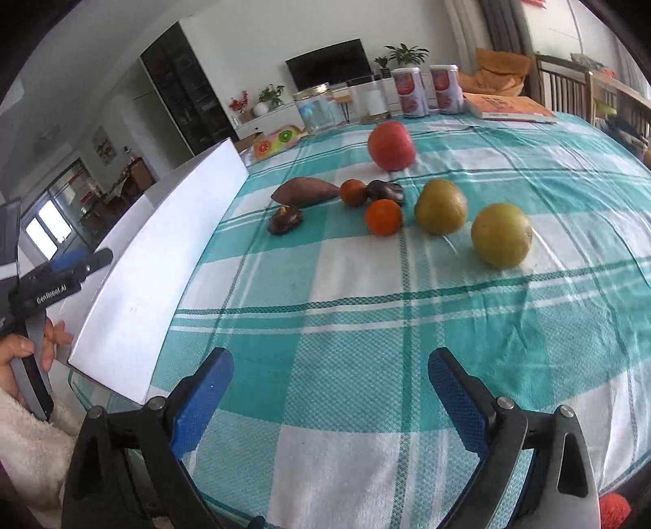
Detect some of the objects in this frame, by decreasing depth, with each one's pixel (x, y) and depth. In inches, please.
- green potted plant: [271, 95], 90.3 in
- clear glass jar: [318, 109], 18.6 in
- clear glass jar: [370, 101], 17.8 in
- red and white canister: [411, 93], 15.9 in
- red and white canister: [448, 92], 15.0 in
- brown sweet potato: [300, 192], 11.7 in
- dark brown mushroom: [287, 217], 10.9 in
- red apple: [390, 145], 10.5 in
- small orange fruit: [352, 191], 10.1 in
- dark brown mushroom: [376, 189], 9.2 in
- small orange fruit: [383, 217], 8.6 in
- white box: [121, 318], 7.3 in
- yellow-green round fruit: [441, 207], 7.2 in
- yellow-green round fruit: [501, 233], 5.5 in

